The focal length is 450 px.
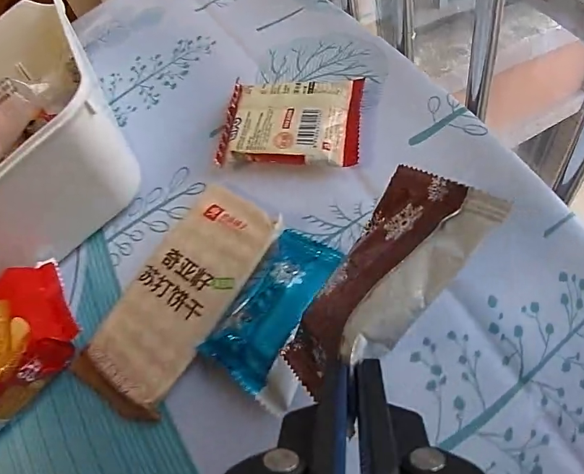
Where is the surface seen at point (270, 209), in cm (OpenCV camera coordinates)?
(-1.2, -1.5, 24.0)

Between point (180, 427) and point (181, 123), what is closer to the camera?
point (180, 427)

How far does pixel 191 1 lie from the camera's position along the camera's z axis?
0.375 meters

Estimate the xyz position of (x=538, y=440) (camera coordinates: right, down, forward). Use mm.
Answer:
(104, 88, 154)

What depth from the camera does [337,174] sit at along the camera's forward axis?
24.0 cm

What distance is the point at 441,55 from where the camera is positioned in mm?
1139

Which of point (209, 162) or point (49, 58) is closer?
point (209, 162)

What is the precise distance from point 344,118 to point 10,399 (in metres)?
0.248

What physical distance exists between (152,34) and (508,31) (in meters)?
1.192

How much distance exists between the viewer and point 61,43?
13.92 inches

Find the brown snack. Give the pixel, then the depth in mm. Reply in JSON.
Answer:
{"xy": [392, 265], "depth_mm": 123}

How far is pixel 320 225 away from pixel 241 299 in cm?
5.8

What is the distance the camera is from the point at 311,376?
136mm

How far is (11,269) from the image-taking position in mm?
216

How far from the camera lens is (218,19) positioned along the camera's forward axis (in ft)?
1.135

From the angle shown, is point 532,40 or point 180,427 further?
point 532,40

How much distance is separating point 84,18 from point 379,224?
18.40 inches

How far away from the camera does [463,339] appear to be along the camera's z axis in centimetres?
18.3
